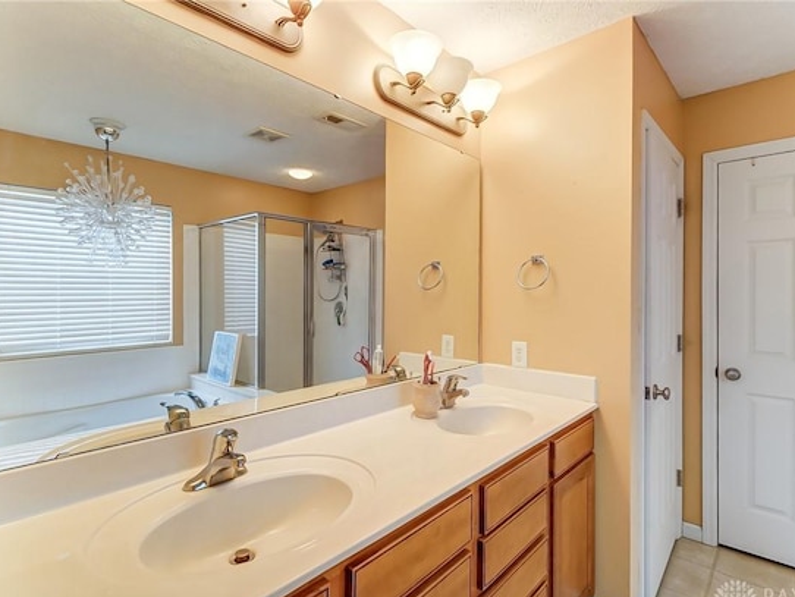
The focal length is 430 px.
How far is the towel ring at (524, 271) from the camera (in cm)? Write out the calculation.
Opposite edges: (534, 254), (534, 290)
True span ≈ 15.7 cm
Apparent span = 290 − 254 = 36 px
Distance = focal length × true span / apparent span = 430 × 15.7 / 36 = 187.5 cm
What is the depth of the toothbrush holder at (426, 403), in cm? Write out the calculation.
Opposite edges: (426, 383), (426, 419)
True span ≈ 13.0 cm
Apparent span = 419 − 383 = 36 px
Distance = focal length × true span / apparent span = 430 × 13.0 / 36 = 155.3 cm
